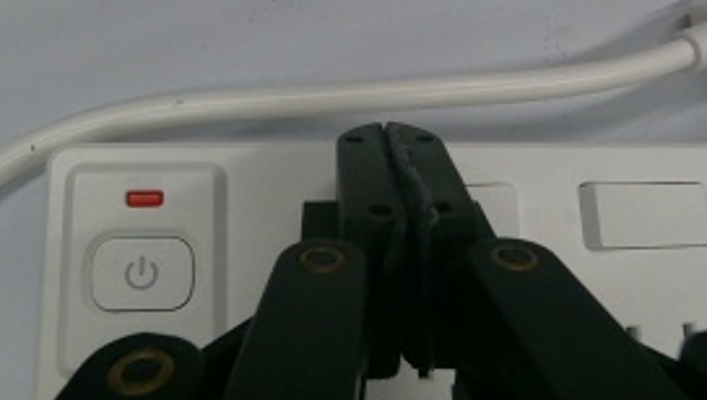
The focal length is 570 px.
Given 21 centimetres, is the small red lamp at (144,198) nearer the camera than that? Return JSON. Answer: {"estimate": true}
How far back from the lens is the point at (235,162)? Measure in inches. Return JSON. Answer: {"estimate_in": 4.3}
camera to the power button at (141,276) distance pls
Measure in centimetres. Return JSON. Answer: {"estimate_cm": 10.1}
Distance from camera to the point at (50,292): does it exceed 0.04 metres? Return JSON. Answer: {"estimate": true}
